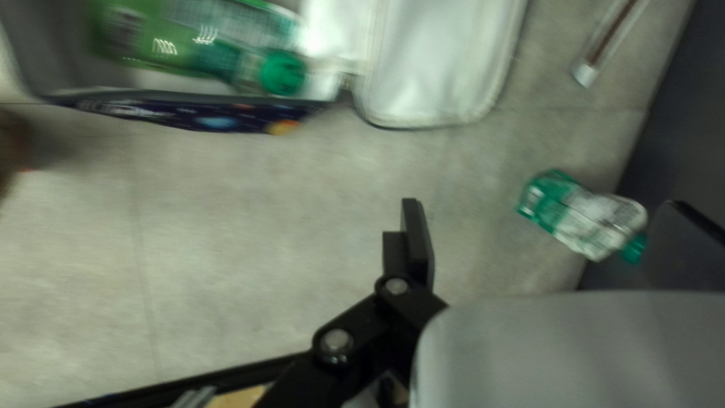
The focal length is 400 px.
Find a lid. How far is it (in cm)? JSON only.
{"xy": [283, 70], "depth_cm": 29.5}
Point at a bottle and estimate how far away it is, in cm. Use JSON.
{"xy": [595, 221], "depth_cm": 43.9}
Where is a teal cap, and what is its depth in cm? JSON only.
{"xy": [628, 252], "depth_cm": 39.9}
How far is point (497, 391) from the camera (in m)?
0.066
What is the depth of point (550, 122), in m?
0.484
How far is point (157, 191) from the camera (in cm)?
35.4
